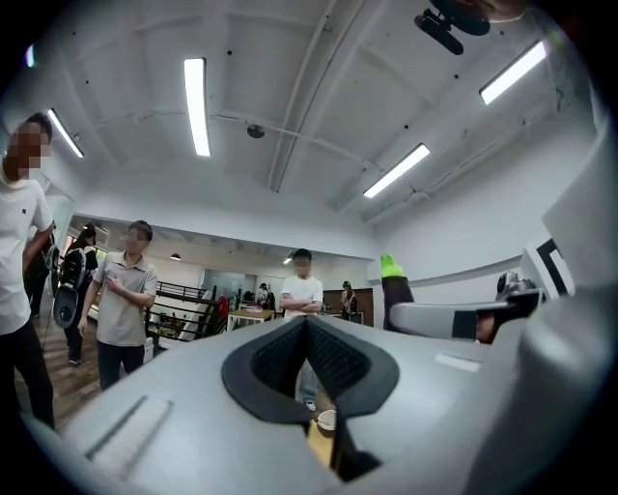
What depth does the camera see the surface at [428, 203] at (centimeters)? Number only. 273.8
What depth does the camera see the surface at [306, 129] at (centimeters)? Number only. 186.8
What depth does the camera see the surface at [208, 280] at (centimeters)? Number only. 524.5
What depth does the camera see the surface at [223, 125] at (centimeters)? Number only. 186.7
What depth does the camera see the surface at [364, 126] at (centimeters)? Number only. 186.2
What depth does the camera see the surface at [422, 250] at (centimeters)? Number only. 278.5
